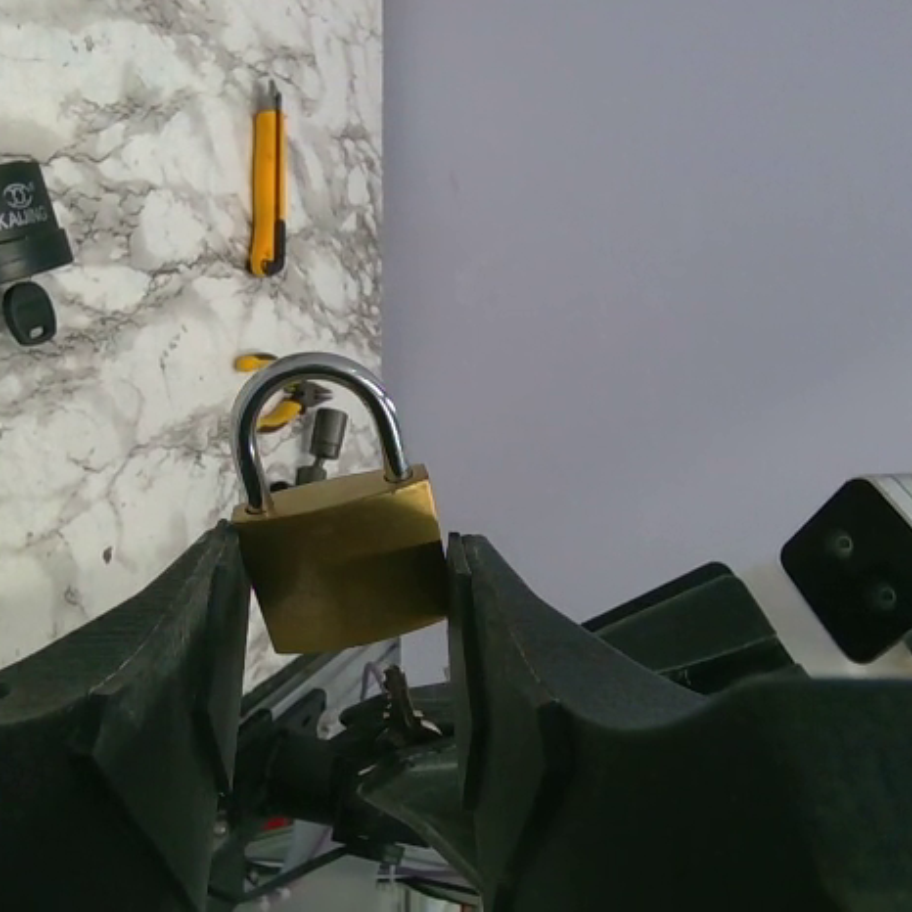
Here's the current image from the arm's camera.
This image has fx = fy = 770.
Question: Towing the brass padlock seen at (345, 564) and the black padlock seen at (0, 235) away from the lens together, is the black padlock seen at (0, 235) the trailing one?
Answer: no

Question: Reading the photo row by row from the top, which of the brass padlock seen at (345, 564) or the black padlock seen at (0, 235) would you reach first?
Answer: the black padlock

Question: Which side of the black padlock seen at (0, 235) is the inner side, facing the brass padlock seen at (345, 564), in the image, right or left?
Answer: right

